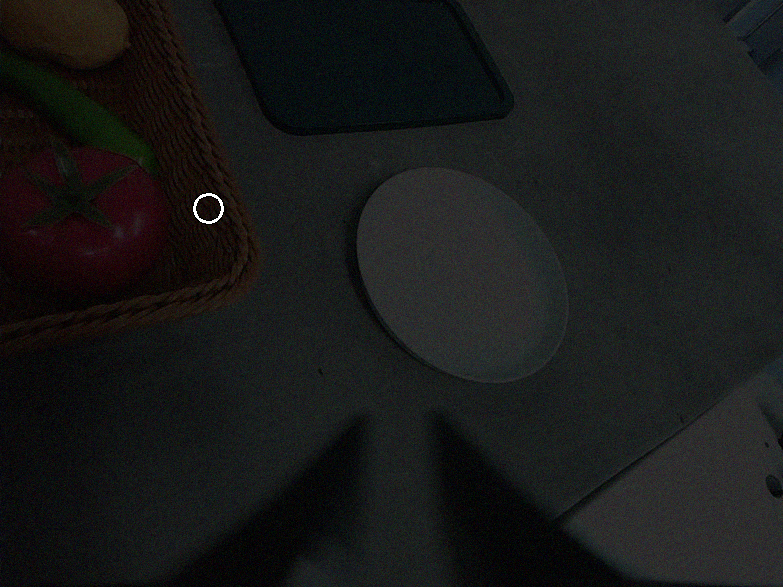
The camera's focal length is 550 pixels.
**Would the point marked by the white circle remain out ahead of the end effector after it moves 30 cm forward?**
No

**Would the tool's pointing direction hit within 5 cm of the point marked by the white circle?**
No

